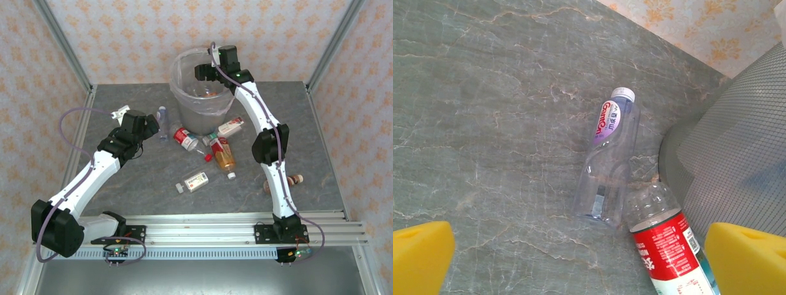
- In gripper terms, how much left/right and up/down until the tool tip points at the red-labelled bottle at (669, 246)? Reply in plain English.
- 9.3 cm right and 14.0 cm down to line up with the red-labelled bottle at (669, 246).
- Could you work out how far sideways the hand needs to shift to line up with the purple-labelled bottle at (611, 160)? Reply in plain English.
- It's 3.6 cm right.
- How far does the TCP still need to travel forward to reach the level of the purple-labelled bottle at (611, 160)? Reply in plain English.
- 18.5 cm along the approach axis.
